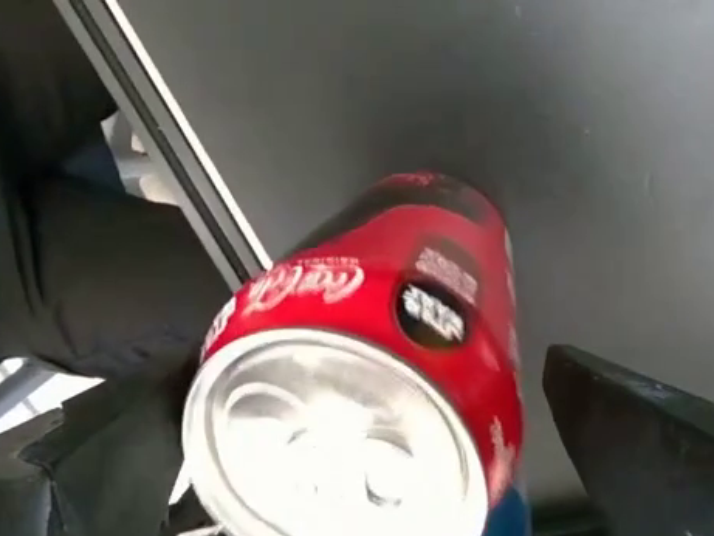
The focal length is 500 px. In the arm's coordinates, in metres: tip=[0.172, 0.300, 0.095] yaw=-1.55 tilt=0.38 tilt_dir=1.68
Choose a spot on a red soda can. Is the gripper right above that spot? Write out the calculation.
Red soda can: at (363, 386)
Spot straight below the gripper: (372, 364)
Error right in the image: about 0.006 m
Error up in the image: about 0.013 m, ignoring height (the point only appears below the landing spot because of the viewpoint)
Image right, in the arm's axes = (cos(yaw), sin(yaw)) = (cos(-1.55), sin(-1.55)) = (0.021, -1.000)
Image up, in the arm's axes = (-sin(yaw), cos(yaw)) = (1.000, 0.021)
Move = error right * image right + error up * image up = 0.006 * (0.021, -1.000) + 0.013 * (1.000, 0.021) = (0.013, -0.006) m
Goal = tip + move = (0.172, 0.300) + (0.013, -0.006) = (0.185, 0.294) m
Distance to move = sqrt(0.013^2 + (-0.006)^2) = 0.014 m
Lined up (within 0.02 m)? 0.014 < 0.02, so yes
